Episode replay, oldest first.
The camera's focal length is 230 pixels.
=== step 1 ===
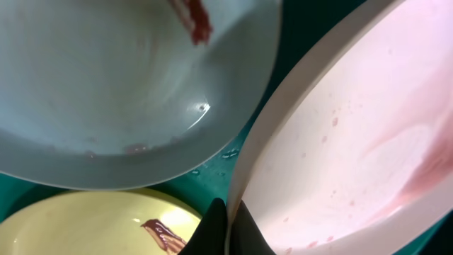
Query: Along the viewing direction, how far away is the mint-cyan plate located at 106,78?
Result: It's about 13.2 cm away.
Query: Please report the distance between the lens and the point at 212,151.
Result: About 14.5 cm.
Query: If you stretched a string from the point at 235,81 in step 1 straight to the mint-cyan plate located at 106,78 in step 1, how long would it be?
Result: 7.6 cm
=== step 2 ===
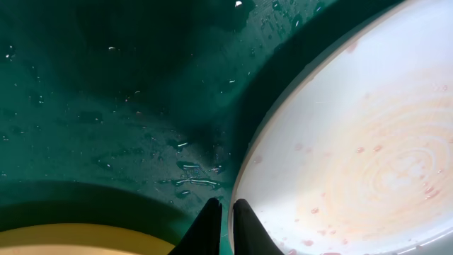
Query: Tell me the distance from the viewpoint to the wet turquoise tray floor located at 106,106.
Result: 8.7 cm, roughly.
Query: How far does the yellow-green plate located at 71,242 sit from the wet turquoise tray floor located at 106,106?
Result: I'd say 6.6 cm.
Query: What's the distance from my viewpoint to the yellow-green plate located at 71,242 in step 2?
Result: The depth is 10.2 cm.
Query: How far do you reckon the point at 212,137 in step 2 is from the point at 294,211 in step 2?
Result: Best guess: 6.2 cm.
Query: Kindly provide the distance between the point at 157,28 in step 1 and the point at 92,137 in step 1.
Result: It comes to 8.3 cm.
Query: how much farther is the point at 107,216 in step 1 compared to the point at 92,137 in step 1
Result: Roughly 2.7 cm.
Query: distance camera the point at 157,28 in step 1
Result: Around 12.3 cm.
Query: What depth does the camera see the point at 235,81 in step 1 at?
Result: I'd say 14.3 cm.
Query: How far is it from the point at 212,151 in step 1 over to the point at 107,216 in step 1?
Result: Around 10.3 cm, point to point.
